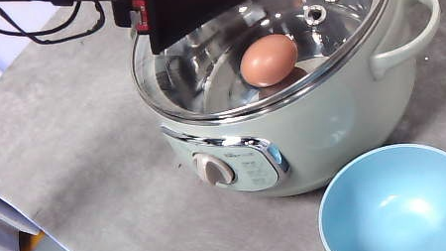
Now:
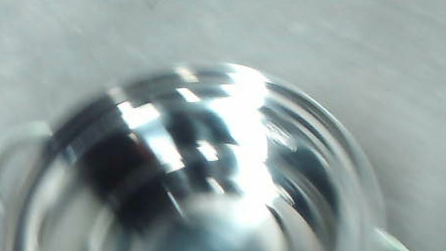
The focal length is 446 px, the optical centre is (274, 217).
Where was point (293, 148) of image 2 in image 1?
out of view
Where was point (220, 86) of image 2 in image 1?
out of view
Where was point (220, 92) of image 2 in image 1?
out of view
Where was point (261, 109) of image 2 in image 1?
out of view
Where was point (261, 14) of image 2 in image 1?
out of view
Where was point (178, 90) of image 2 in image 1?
out of view
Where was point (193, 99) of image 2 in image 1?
out of view
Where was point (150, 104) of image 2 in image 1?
out of view
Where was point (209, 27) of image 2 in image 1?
out of view
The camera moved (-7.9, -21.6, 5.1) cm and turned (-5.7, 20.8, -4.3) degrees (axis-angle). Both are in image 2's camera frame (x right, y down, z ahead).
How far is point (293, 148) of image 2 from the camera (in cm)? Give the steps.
Match in image 1: out of view, so can't triangulate
Depth ≈ 31.0 cm
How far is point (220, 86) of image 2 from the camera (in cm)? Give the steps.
Match in image 1: out of view, so can't triangulate
Depth ≈ 30.4 cm
